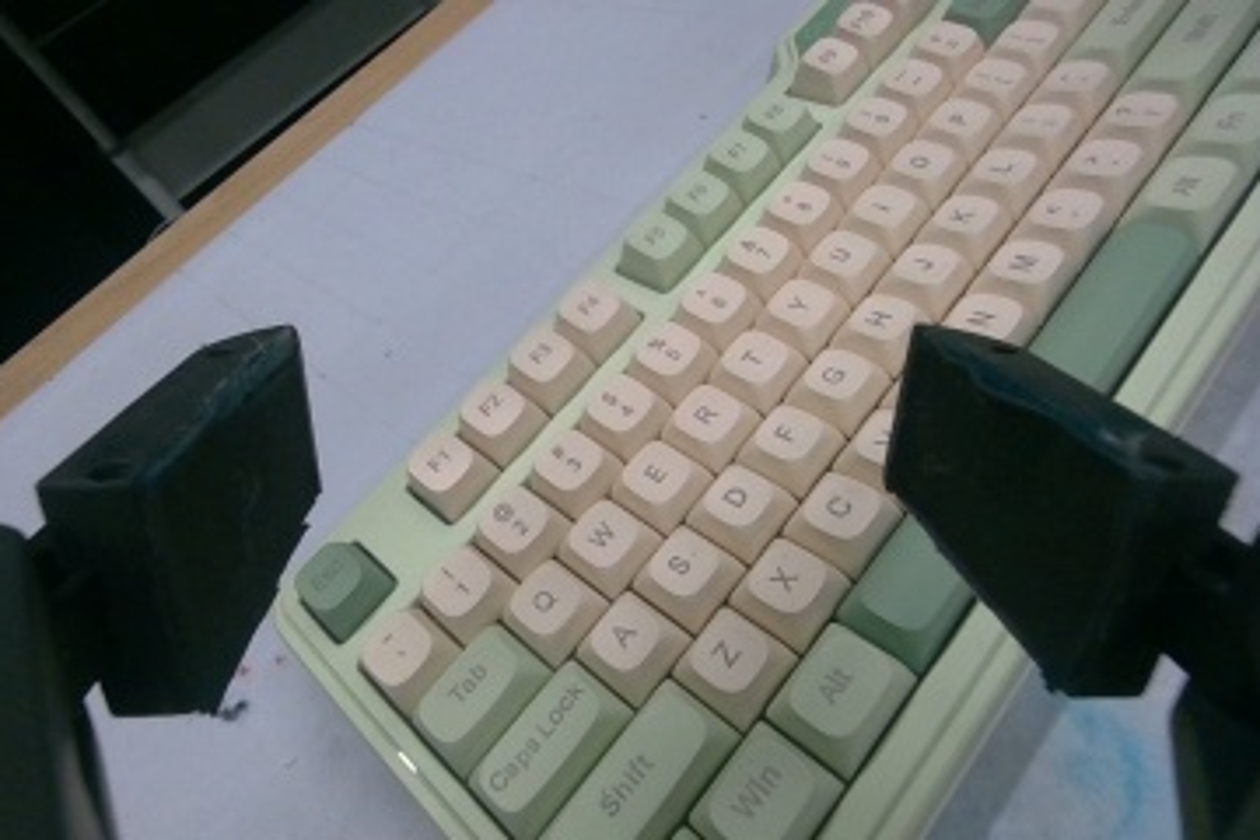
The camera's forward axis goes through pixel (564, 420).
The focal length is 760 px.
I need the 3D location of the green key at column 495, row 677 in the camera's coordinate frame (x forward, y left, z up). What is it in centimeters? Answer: (15.7, 1.4, -5.3)
